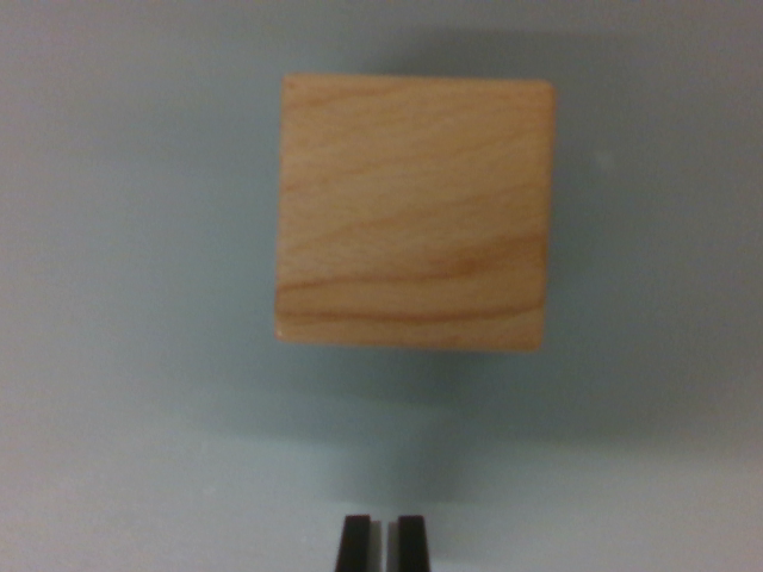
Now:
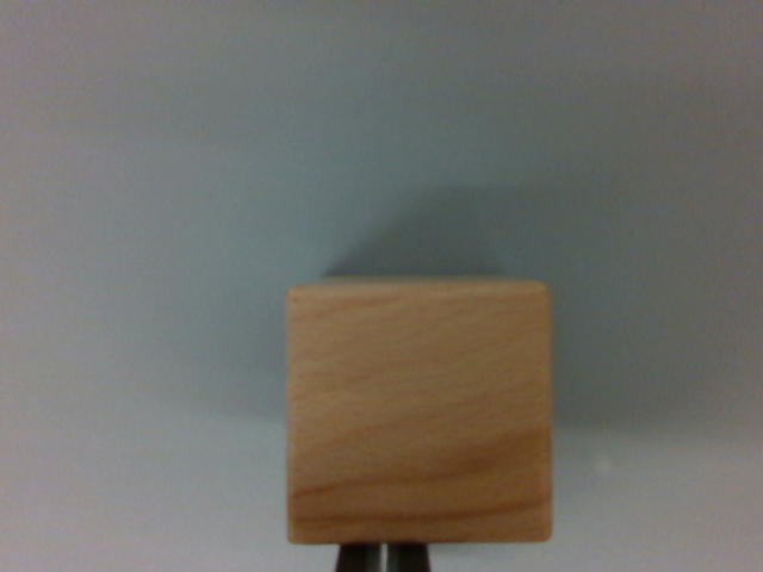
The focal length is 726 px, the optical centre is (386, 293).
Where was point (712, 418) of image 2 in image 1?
[711, 109]
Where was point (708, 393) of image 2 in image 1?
[707, 82]
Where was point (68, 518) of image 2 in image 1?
[48, 218]
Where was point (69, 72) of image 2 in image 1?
out of view
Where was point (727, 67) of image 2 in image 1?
out of view
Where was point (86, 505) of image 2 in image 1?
[66, 204]
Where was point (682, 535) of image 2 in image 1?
[679, 232]
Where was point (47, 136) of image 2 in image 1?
out of view
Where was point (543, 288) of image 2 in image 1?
moved
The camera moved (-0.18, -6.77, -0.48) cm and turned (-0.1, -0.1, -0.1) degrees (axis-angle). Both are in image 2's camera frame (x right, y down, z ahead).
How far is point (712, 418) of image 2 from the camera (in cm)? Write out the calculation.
Match in image 1: (711, 109)
Lens distortion: small
Without the rotation = (711, 109) rotated by (0.1, 0.1, 0.1) degrees = (713, 108)
Shift in y = 108 - 418 = -310 px
Pixels from centre = 108 - 293 = -185 px
Depth = (focal length * move down - pixels from centre * move ahead) / shift = (726 * (-6.77) - (-185) * (-0.48)) / (-310) = (-4915.02 - 88.8) / (-310) = -5003.82 / (-310) = 16.1 cm
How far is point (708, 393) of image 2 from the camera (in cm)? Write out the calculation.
Match in image 1: (707, 82)
Lens distortion: small
Without the rotation = (707, 82) rotated by (0.1, 0.1, 0.1) degrees = (709, 81)
Shift in y = 81 - 393 = -312 px
Pixels from centre = 81 - 293 = -212 px
Depth = (focal length * move down - pixels from centre * move ahead) / shift = (726 * (-6.77) - (-212) * (-0.48)) / (-312) = (-4915.02 - 101.76) / (-312) = -5016.78 / (-312) = 16.1 cm
